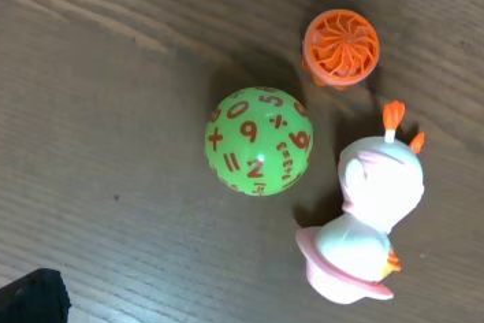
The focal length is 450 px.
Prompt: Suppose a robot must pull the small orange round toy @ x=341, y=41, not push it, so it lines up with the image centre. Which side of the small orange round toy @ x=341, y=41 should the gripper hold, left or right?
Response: left

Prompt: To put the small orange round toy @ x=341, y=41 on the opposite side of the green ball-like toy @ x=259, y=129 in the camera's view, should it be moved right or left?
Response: left

